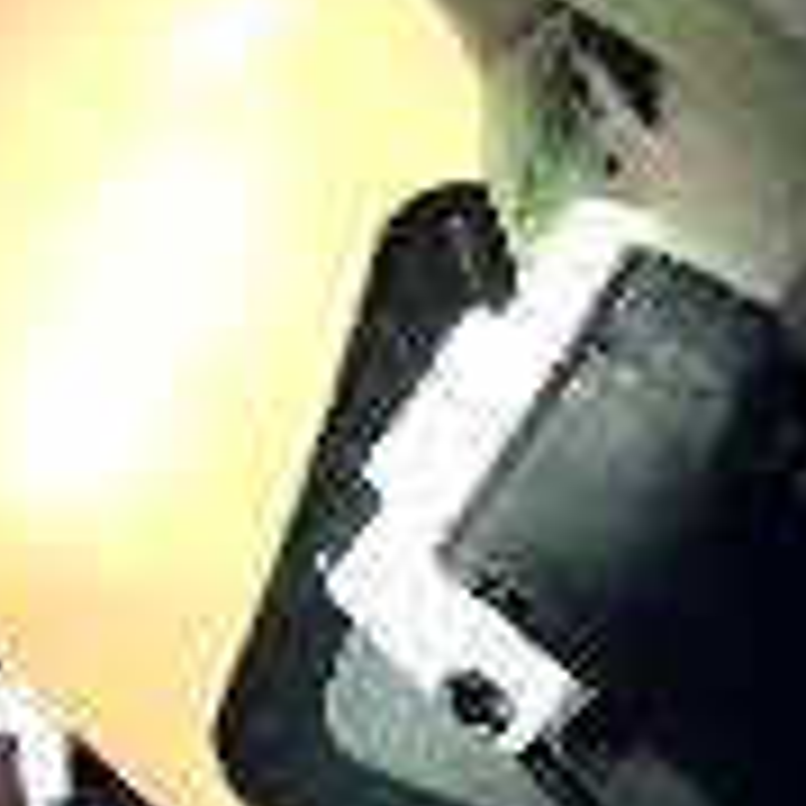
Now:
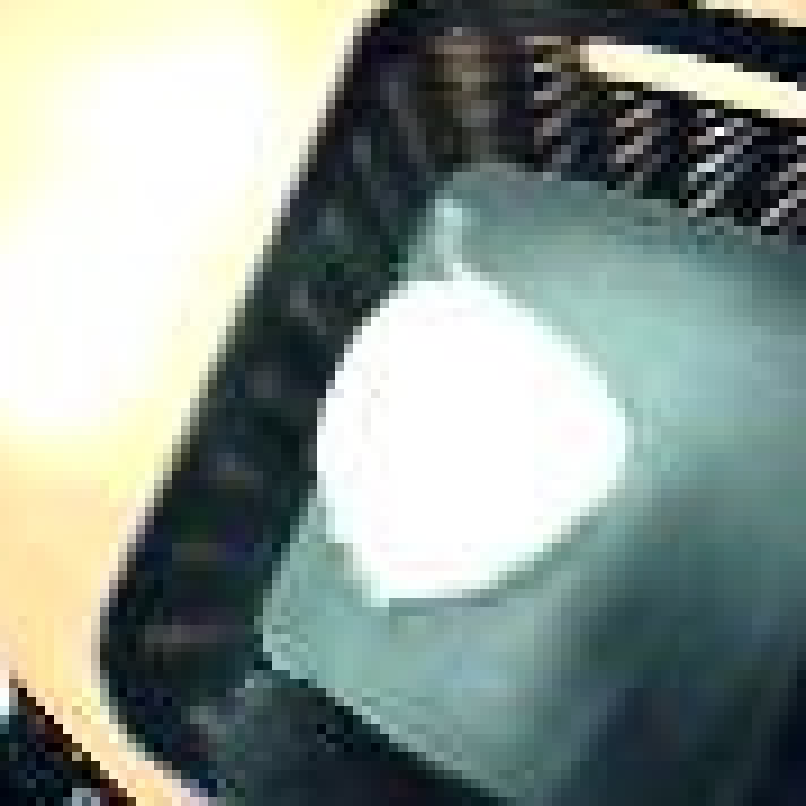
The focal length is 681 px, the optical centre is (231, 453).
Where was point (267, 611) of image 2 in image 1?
[331, 699]
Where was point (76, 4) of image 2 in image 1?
[107, 155]
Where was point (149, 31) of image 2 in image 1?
[179, 186]
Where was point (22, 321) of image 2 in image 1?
[91, 454]
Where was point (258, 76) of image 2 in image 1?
[282, 232]
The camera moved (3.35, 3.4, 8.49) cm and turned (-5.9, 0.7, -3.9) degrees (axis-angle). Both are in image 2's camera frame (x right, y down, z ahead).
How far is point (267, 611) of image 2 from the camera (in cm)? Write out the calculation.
Match in image 1: (331, 699)
Lens distortion: too large to triangulate
Depth ≈ 38.2 cm
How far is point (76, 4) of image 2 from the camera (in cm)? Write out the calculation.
Match in image 1: (107, 155)
Lens distortion: too large to triangulate
Depth ≈ 60.2 cm
